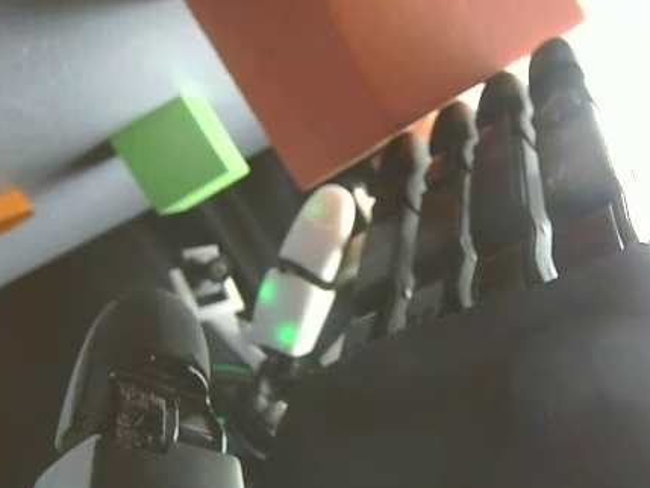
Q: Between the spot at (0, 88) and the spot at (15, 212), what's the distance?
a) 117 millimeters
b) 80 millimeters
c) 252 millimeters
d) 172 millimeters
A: d
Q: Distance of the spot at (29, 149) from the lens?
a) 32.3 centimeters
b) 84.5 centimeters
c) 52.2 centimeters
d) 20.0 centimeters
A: a
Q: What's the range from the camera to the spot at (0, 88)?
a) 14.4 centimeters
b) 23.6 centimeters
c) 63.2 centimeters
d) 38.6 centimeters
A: b
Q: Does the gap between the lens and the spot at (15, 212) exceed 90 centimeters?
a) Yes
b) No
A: b
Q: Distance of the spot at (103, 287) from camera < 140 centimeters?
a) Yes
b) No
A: a
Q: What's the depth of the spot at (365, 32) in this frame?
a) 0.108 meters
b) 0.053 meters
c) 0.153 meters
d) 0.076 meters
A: c
